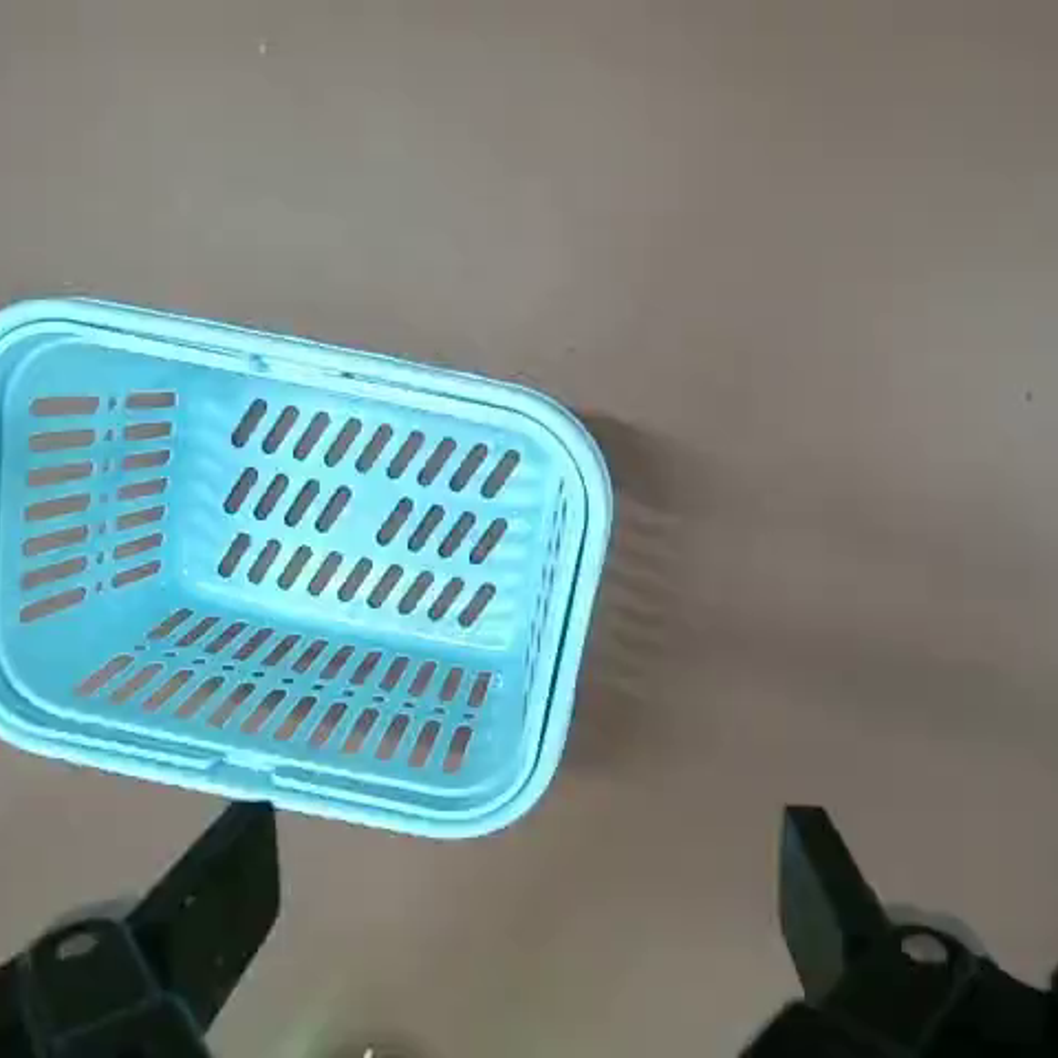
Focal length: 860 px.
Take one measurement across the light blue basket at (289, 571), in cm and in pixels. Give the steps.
Real size ≈ 23.5 cm
Opposite edges: (211, 790), (301, 343)
Size in the image = √((301 − 211)² + (790 − 343)²) = 456 px
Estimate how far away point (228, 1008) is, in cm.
68.6
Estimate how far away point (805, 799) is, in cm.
62.3
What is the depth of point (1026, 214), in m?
0.53
